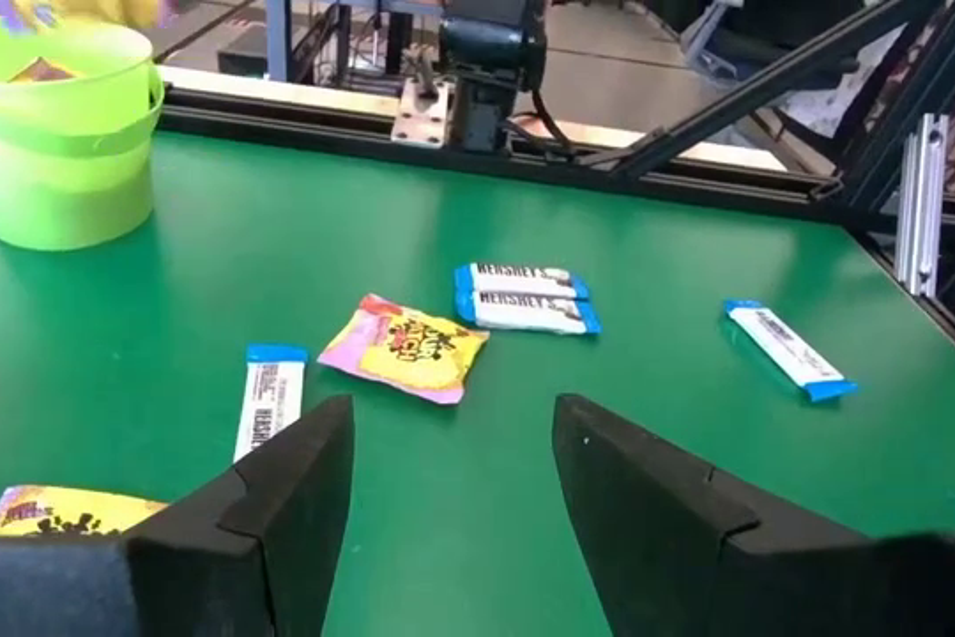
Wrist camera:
Tell me the along-axis distance from the gripper's tips to the yellow packet at pixel column 38, row 510. Give it in centimetres. Round it. Spell it out. ten centimetres
left or right for the yellow packet at pixel column 38, row 510 left
